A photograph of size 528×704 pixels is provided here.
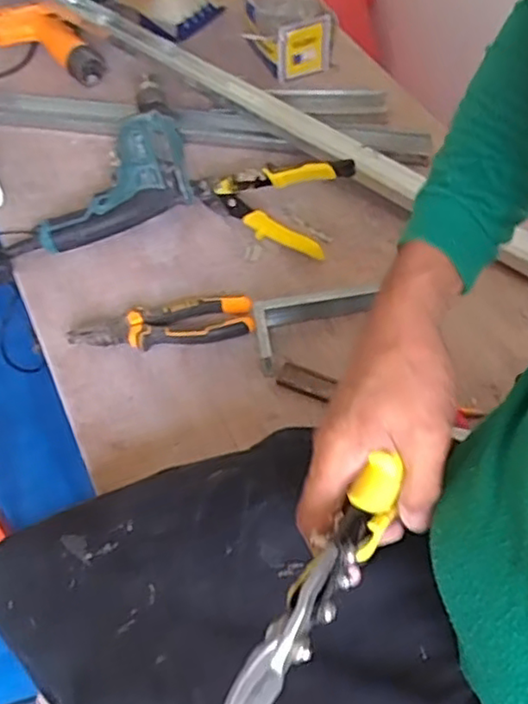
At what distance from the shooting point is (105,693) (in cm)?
48.3

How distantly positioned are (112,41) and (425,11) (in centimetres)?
98.5

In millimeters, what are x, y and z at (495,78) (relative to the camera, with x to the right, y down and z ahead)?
(149, -175, 415)

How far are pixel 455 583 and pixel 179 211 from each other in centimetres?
59.9

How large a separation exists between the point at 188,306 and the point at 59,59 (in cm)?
50.1

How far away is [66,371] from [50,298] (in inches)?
3.71

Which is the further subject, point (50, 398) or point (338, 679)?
point (50, 398)

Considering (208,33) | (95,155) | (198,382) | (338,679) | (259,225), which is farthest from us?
(208,33)

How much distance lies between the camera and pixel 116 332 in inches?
27.62

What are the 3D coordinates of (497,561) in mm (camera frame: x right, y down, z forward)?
(112, 100, 309)

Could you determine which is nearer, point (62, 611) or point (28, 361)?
point (62, 611)

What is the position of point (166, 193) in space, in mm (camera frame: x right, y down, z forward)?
(-113, -184, 778)

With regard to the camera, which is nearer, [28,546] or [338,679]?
[338,679]

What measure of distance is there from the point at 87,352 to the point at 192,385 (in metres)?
0.114

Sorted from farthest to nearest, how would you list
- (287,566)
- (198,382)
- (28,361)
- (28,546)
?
(28,361)
(198,382)
(28,546)
(287,566)

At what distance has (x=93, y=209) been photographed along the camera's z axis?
77.5 cm

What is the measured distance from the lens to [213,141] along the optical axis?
881mm

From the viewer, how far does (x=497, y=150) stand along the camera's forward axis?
402 mm

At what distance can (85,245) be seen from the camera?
78.1 centimetres

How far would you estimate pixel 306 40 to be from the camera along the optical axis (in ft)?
3.037

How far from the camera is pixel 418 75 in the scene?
172.9cm

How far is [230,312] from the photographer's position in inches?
28.10

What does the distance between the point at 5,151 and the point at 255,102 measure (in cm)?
33.6
